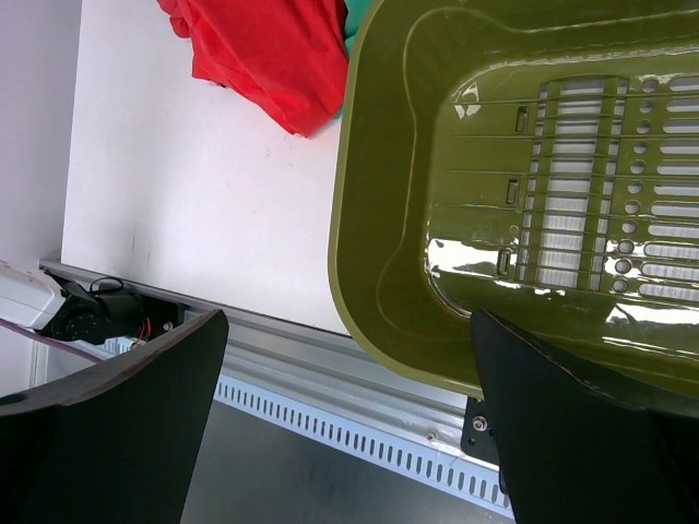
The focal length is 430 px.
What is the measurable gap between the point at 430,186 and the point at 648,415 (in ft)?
1.20

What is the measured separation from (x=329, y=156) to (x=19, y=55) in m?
0.64

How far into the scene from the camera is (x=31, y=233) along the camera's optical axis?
786 mm

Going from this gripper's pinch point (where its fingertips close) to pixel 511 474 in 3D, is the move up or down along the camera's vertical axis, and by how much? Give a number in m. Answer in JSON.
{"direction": "down", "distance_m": 0.038}

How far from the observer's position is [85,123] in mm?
739

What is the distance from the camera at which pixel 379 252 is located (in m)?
0.34

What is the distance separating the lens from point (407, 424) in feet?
1.46

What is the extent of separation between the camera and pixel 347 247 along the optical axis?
12.00 inches

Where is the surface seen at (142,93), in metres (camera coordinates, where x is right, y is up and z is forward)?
(-0.326, 0.273, 0.661)

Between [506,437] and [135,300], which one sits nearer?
[506,437]

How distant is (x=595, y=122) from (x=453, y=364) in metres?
0.24

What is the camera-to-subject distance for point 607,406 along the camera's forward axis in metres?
0.07

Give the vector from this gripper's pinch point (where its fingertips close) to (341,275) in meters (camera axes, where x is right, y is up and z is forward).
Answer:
(-0.005, 0.012, 0.148)

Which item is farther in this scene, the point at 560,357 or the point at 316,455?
the point at 316,455

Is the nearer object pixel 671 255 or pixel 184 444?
pixel 184 444

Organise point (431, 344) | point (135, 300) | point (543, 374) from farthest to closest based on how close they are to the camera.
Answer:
point (135, 300) → point (431, 344) → point (543, 374)

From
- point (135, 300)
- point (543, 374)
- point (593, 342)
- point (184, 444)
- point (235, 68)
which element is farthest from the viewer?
point (135, 300)

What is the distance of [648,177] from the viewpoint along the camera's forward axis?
336 millimetres

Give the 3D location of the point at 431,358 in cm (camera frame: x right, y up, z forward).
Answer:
(5.5, -6.2, 29.0)

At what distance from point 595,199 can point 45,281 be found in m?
0.60

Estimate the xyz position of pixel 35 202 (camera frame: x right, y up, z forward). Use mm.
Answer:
(-584, 121, 781)

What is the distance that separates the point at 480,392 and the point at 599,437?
0.18 meters

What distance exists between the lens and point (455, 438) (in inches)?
16.58

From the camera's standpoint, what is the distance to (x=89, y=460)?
74 millimetres

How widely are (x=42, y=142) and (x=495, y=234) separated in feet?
2.70

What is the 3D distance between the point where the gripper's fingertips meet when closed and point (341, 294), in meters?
0.14

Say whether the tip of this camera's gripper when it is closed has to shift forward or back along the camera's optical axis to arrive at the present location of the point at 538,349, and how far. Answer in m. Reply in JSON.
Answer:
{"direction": "back", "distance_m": 0.047}
